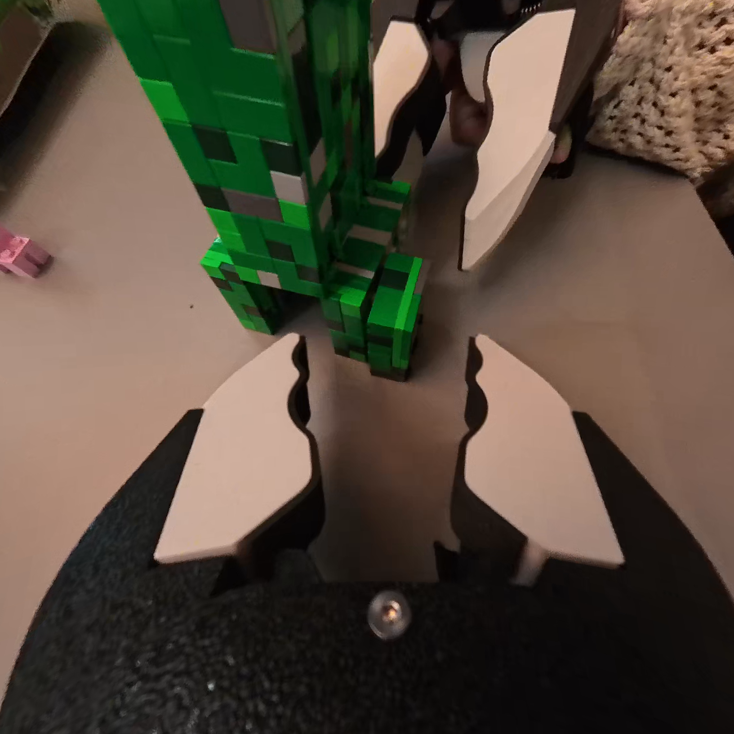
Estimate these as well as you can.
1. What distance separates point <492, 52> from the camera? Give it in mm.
134
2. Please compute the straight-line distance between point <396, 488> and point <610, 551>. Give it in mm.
97
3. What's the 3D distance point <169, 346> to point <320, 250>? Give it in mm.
108
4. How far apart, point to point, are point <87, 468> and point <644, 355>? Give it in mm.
256
